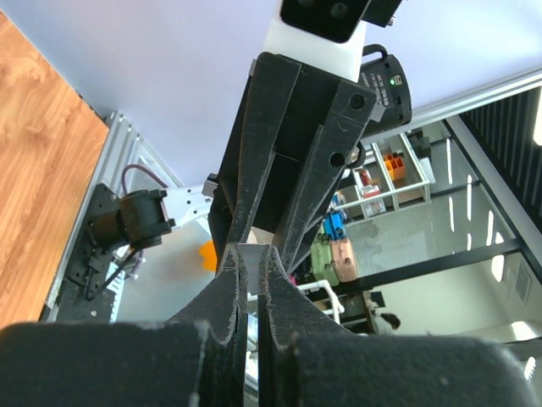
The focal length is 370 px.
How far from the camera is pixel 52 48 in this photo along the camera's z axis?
676mm

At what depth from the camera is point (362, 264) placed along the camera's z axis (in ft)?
13.614

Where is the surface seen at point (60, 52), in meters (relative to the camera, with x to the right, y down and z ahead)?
(-0.404, -0.290, 0.683)

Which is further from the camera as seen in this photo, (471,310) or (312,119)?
(471,310)

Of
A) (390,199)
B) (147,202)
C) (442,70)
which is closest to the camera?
(147,202)

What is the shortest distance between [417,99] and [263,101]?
815 mm

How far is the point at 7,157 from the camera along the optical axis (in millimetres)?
496

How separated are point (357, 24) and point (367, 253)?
4186 mm

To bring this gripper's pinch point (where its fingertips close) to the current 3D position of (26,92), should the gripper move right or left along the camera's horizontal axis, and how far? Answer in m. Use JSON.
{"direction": "left", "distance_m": 0.383}

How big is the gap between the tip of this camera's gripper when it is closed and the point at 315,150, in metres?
0.067

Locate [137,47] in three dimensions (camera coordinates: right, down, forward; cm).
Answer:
(-25.7, -30.0, 69.3)

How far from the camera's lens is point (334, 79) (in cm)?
19.5

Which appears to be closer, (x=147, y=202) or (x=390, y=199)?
(x=147, y=202)

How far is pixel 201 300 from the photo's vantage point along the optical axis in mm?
87

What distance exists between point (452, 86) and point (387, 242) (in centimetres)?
350.7

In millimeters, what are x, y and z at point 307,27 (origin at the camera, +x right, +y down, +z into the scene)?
(20, -97, 203)

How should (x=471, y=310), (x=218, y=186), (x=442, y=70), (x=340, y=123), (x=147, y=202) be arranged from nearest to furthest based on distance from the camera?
(x=340, y=123), (x=218, y=186), (x=147, y=202), (x=442, y=70), (x=471, y=310)

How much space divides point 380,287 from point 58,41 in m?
3.916

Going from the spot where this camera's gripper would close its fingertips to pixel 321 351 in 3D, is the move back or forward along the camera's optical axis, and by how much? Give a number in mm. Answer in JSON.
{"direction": "back", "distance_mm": 117}

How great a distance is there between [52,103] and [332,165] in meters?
0.602

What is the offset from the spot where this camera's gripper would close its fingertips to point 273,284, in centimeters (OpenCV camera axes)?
(0.8, 0.3, -5.1)

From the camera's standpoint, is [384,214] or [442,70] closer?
[442,70]

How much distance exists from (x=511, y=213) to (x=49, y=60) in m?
4.437

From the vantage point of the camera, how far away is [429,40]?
775mm

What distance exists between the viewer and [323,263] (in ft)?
12.928

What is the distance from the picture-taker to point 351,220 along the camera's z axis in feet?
14.445

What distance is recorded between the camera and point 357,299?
4031mm
